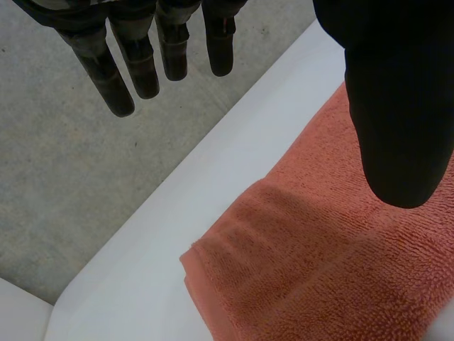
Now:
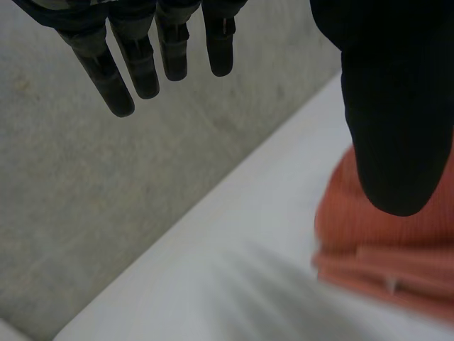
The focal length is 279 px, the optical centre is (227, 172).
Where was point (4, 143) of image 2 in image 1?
out of view
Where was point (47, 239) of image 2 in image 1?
[38, 199]
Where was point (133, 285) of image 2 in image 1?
[131, 236]
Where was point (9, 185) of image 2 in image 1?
out of view
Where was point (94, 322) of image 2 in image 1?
[97, 273]
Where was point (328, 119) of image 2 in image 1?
[316, 54]
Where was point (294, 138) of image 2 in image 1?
[282, 78]
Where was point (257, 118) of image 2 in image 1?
[244, 62]
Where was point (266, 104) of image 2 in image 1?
[251, 47]
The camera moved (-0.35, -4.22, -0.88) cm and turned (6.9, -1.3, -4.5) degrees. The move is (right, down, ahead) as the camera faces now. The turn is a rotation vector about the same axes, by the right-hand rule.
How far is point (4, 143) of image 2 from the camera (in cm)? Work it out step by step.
Match in image 1: out of view, so can't triangulate
Estimated depth: about 51.9 cm
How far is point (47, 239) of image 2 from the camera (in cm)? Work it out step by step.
Match in image 1: (38, 199)
Lens distortion: small
With the camera's turn undone = (38, 199) rotated by (-6.9, 1.3, 4.5) degrees = (41, 218)
Parallax in y = 218 - 239 = -21 px
Pixels from centre = 218 - 172 = 46 px
Depth = (focal length * move down - pixels from centre * move ahead) / parallax = (279 * (-4.22) - 46 * (-0.88)) / (-21) = (-1177.38 - (-40.48)) / (-21) = -1136.9 / (-21) = 54.1 cm
